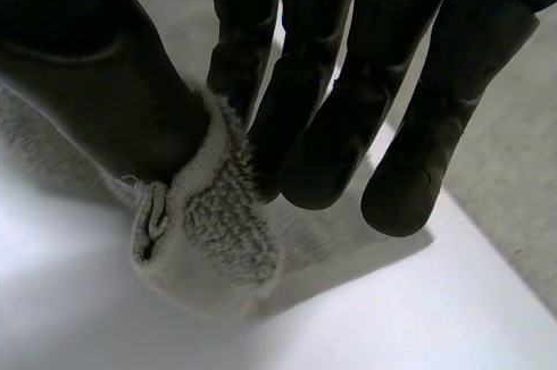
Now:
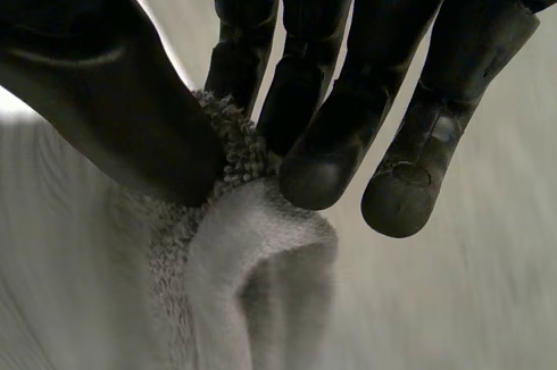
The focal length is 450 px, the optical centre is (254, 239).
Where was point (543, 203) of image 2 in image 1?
out of view
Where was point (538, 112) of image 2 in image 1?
out of view
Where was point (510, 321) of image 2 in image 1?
out of view
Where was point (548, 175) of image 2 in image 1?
out of view
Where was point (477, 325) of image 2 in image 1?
out of view
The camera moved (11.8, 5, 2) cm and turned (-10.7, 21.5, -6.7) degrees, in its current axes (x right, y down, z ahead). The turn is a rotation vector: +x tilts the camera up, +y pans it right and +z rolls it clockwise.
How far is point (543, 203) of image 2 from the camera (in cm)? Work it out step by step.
Same point in image 1: out of view, so can't triangulate
Depth ~ 50.6 cm
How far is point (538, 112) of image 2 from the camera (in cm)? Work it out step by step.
Same point in image 1: out of view, so can't triangulate
Depth ~ 47.8 cm
